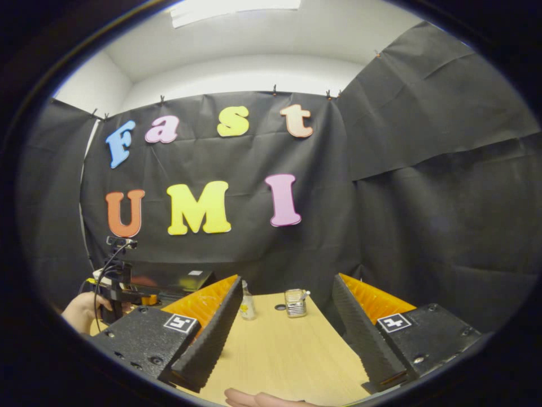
distance camera the point at (196, 100)
Roughly is fine. Answer: 0.96 meters.
Quick one: depth of the point at (228, 134)? Roughly is fine. Answer: 1.00 meters.
what is distance of the point at (295, 109) to the camera
Roughly is fine. Answer: 1.07 meters.
How far away does the point at (259, 105) sit from the point where this was shot? Roughly is fine. Answer: 1.05 meters.
What is the true 3D distance from the point at (259, 105) to the point at (196, 100)? Roughly is fine. Answer: 0.44 meters.
Depth of the point at (268, 102) from the viewer? Roughly is fine. Answer: 1.06 meters.
